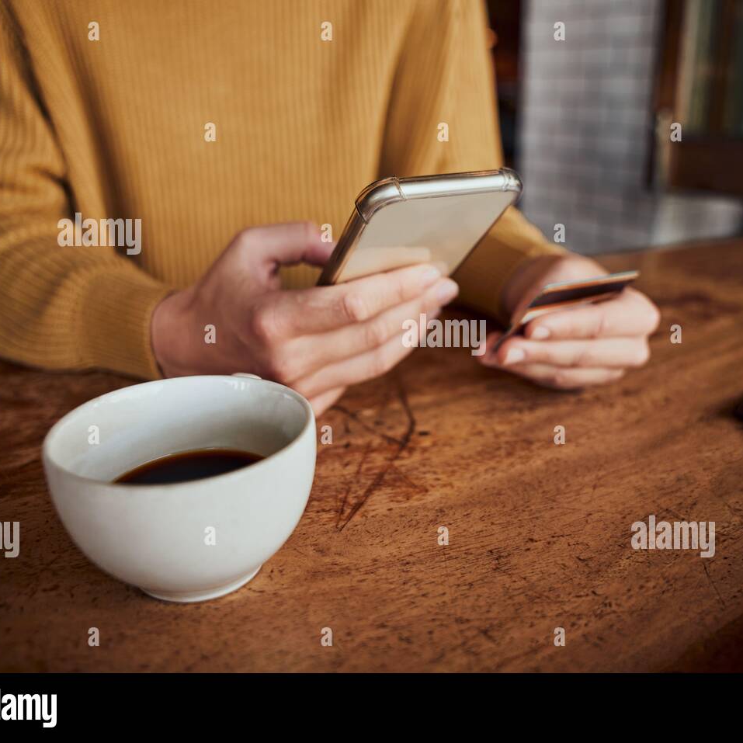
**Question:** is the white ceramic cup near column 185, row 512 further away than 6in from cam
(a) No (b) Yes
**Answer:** b

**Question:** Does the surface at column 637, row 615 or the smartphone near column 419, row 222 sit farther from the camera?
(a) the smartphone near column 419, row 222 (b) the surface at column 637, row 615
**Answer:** a

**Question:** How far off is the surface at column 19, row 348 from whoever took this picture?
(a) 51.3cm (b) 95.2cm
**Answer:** a

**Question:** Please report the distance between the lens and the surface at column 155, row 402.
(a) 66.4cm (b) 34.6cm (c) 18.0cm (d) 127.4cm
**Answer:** b

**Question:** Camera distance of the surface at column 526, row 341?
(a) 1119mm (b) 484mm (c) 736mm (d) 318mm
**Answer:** b

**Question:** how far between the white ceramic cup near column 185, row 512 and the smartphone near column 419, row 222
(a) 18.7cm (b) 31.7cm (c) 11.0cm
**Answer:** a

